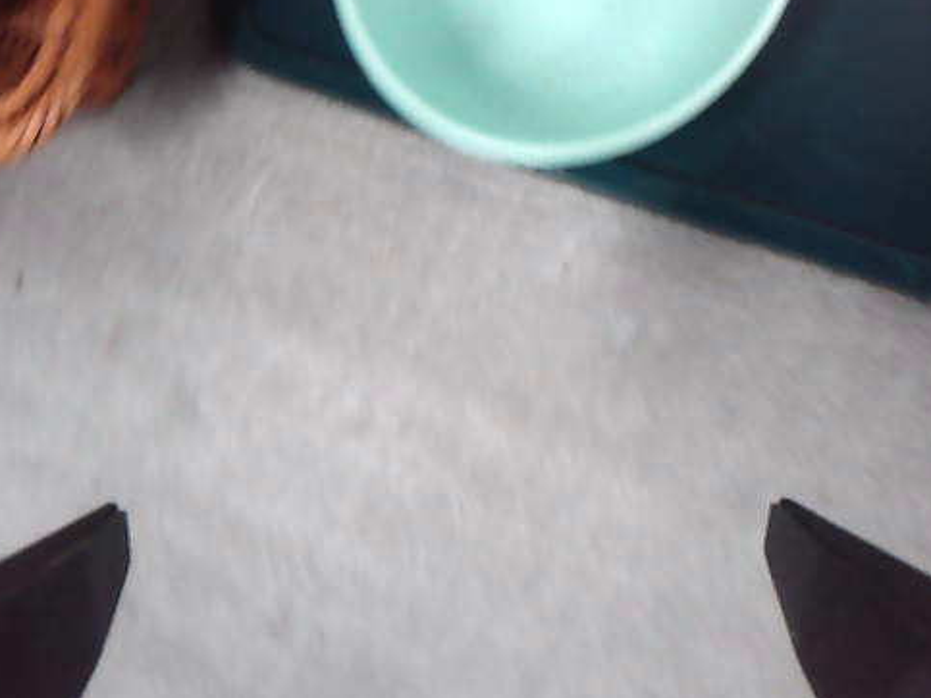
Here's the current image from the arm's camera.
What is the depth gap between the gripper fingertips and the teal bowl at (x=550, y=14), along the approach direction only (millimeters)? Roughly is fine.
185
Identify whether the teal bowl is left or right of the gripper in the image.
right
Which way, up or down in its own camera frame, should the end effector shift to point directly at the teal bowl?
up
